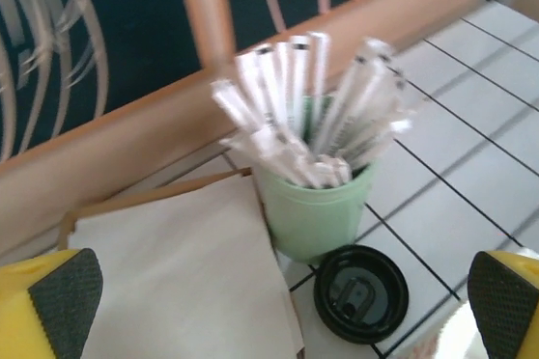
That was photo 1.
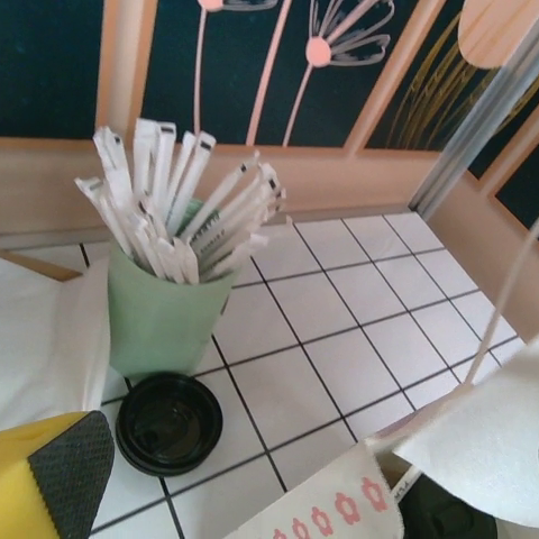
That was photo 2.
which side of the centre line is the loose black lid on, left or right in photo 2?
left

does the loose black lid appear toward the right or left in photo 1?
right

